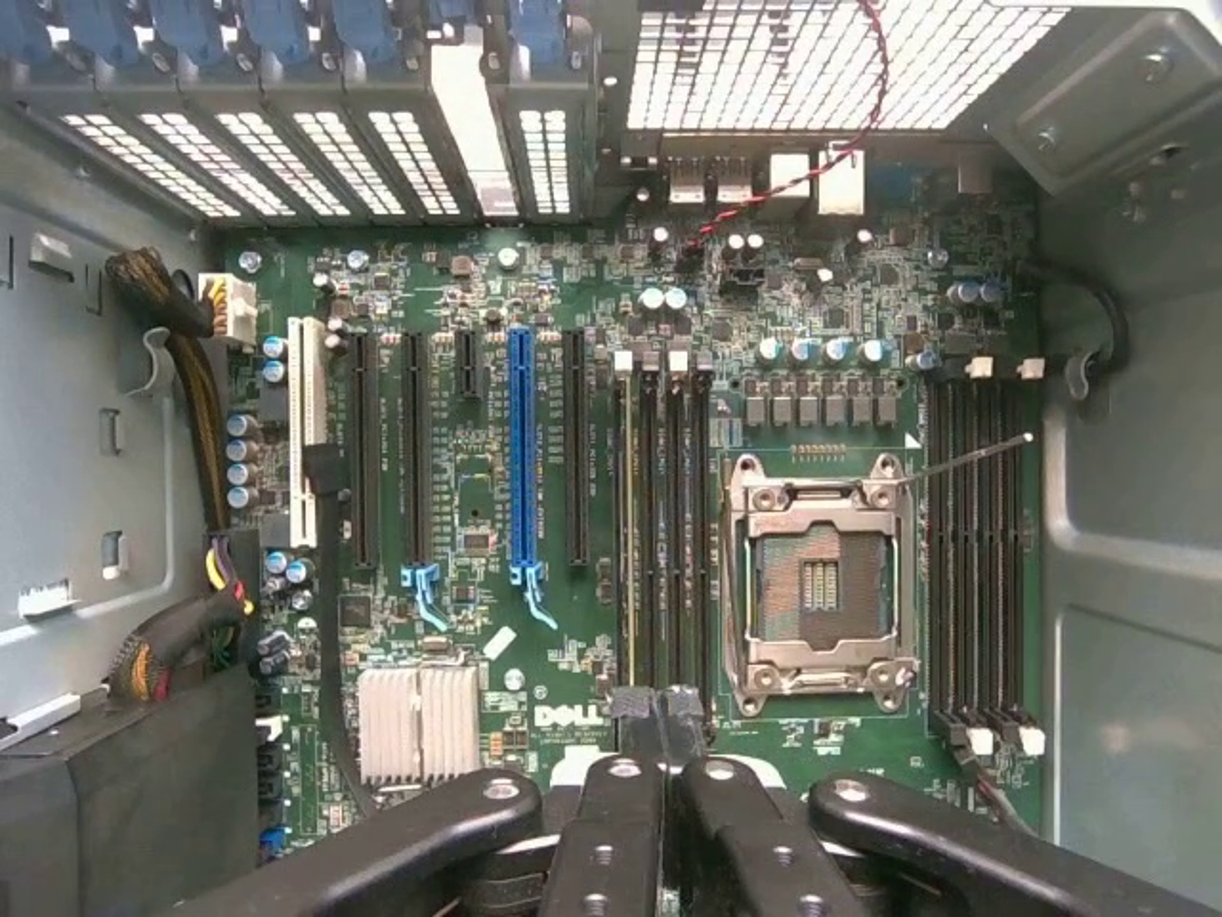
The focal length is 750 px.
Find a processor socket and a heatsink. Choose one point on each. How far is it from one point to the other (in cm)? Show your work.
Processor socket: pixel (816, 553), depth ≈ 29.5 cm
Heatsink: pixel (417, 707), depth ≈ 28.7 cm
Gap in the image plane ≈ 16.5 cm
Depth gap = 29.5 − 28.7 = 0.8 cm
Total distance = √(gap in the image plane² + depth gap²) = √(16.5² + 0.8²) = 16.5 cm
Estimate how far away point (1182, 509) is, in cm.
23.7
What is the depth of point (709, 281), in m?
0.30
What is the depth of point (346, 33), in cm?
17.4
